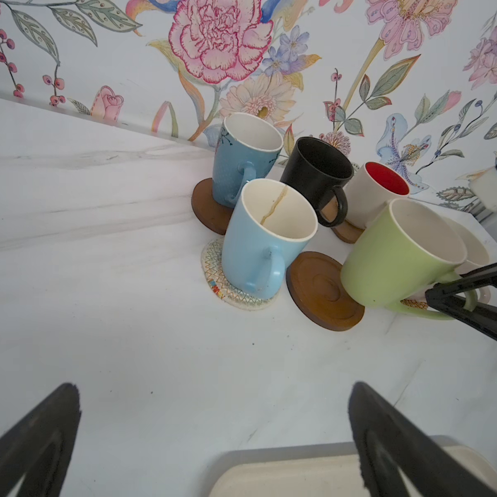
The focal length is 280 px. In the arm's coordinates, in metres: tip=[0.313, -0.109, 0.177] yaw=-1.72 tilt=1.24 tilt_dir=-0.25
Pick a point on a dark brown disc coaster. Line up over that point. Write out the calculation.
Dark brown disc coaster: pixel (319, 294)
Where the gripper would land: (151, 467)
Error right in the image ≈ 0.188 m
Error up in the image ≈ 0.172 m
Image right, in the arm's axes = (cos(yaw), sin(yaw)) = (cos(-1.72), sin(-1.72)) = (-0.149, -0.989)
Image up, in the arm's axes = (-sin(yaw), cos(yaw)) = (0.989, -0.149)
Move = error right × image right + error up × image up = 0.188 × (-0.149, -0.989) + 0.172 × (0.989, -0.149) = (0.142, -0.212) m
Target = tip + move = (0.313, -0.109) + (0.142, -0.212) = (0.455, -0.321) m
Distance to move = √(0.142² + (-0.212)²) = 0.255 m
Lined up before moving (within 0.02 m)? 0.255 ≥ 0.02, so no
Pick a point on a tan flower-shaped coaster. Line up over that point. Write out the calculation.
Tan flower-shaped coaster: pixel (227, 292)
Where the gripper would land: (151, 467)
Error right in the image ≈ 0.064 m
Error up in the image ≈ 0.153 m
Image right, in the arm's axes = (cos(yaw), sin(yaw)) = (cos(-1.72), sin(-1.72)) = (-0.149, -0.989)
Image up, in the arm's axes = (-sin(yaw), cos(yaw)) = (0.989, -0.149)
Move = error right × image right + error up × image up = 0.064 × (-0.149, -0.989) + 0.153 × (0.989, -0.149) = (0.142, -0.086) m
Target = tip + move = (0.313, -0.109) + (0.142, -0.086) = (0.455, -0.195) m
Distance to move = √(0.142² + (-0.086)²) = 0.166 m
Lined up before moving (within 0.02 m)? 0.166 ≥ 0.02, so no
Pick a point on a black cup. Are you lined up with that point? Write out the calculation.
Black cup: pixel (327, 178)
Where the gripper would land: (151, 467)
Error right in the image ≈ 0.169 m
Error up in the image ≈ 0.270 m
Image right, in the arm's axes = (cos(yaw), sin(yaw)) = (cos(-1.72), sin(-1.72)) = (-0.149, -0.989)
Image up, in the arm's axes = (-sin(yaw), cos(yaw)) = (0.989, -0.149)
Move = error right × image right + error up × image up = 0.169 × (-0.149, -0.989) + 0.270 × (0.989, -0.149) = (0.242, -0.207) m
Target = tip + move = (0.313, -0.109) + (0.242, -0.207) = (0.555, -0.316) m
Distance to move = √(0.242² + (-0.207)²) = 0.318 m
Lined up (within 0.02 m)? 0.318 ≥ 0.02, so no
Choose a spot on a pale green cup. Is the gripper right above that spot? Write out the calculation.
Pale green cup: pixel (407, 254)
Where the gripper would land: (151, 467)
Error right in the image ≈ 0.198 m
Error up in the image ≈ 0.140 m
Image right, in the arm's axes = (cos(yaw), sin(yaw)) = (cos(-1.72), sin(-1.72)) = (-0.149, -0.989)
Image up, in the arm's axes = (-sin(yaw), cos(yaw)) = (0.989, -0.149)
Move = error right × image right + error up × image up = 0.198 × (-0.149, -0.989) + 0.140 × (0.989, -0.149) = (0.109, -0.217) m
Target = tip + move = (0.313, -0.109) + (0.109, -0.217) = (0.422, -0.326) m
Distance to move = √(0.109² + (-0.217)²) = 0.243 m
Lined up (within 0.02 m)? 0.243 ≥ 0.02, so no
